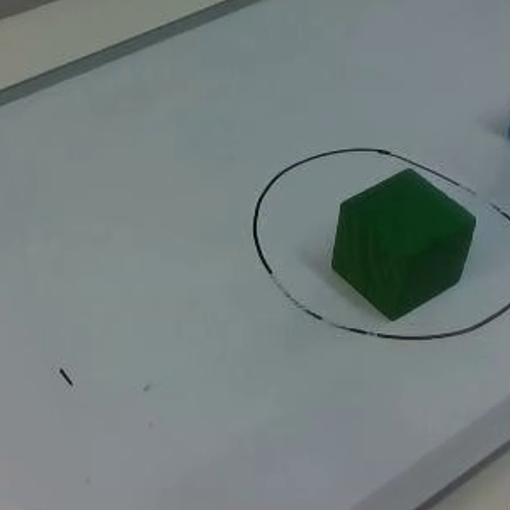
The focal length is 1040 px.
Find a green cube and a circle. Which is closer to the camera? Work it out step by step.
Green cube: pixel (402, 232), depth ≈ 50.5 cm
Circle: pixel (300, 201), depth ≈ 60.1 cm
Comparison: 50.5 < 60.1
Answer: green cube
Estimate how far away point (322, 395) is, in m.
0.50
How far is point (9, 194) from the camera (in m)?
0.61
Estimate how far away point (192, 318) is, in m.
0.53
